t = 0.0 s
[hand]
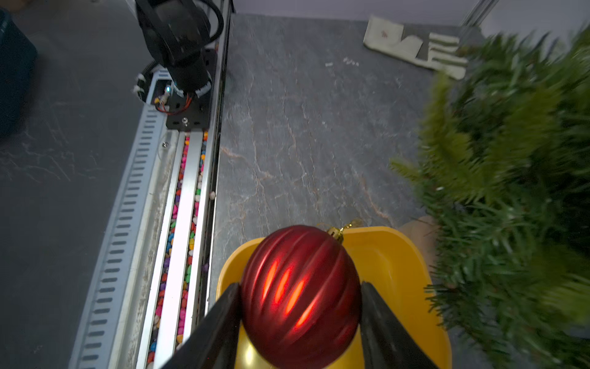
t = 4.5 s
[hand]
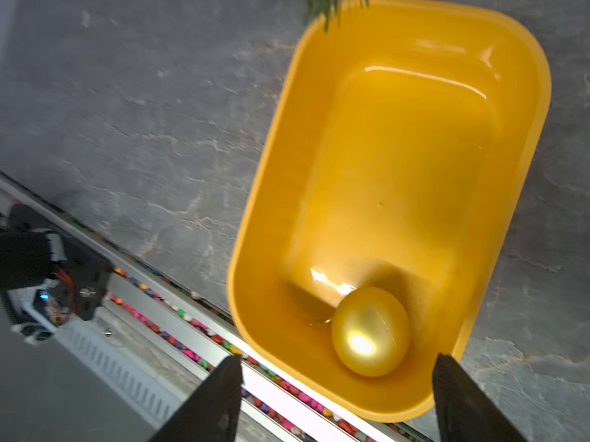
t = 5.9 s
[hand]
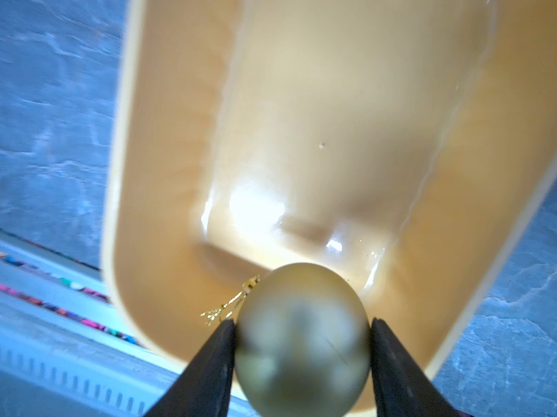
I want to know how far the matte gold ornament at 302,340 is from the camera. About 8.1 cm
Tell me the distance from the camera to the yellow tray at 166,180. About 13.3 cm
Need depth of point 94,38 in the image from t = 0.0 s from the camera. About 43.0 cm
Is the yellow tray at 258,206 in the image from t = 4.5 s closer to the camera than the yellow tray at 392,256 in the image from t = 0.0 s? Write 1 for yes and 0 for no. 1
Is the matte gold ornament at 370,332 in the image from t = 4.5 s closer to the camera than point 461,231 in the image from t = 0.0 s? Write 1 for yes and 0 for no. 0
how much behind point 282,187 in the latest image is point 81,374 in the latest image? About 8.0 cm
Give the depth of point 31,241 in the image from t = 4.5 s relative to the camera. About 39.1 cm
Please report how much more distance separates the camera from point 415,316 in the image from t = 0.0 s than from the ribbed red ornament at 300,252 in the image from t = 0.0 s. About 17.4 cm
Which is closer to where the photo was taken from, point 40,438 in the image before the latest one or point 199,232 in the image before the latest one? Point 199,232 in the image before the latest one
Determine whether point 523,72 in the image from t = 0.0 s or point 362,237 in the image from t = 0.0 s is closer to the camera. Point 523,72 in the image from t = 0.0 s
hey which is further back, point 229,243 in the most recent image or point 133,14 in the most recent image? Point 229,243 in the most recent image
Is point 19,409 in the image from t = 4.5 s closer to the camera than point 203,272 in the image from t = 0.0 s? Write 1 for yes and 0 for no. 0
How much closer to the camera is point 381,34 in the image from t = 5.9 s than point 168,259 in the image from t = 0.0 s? 16.4 cm
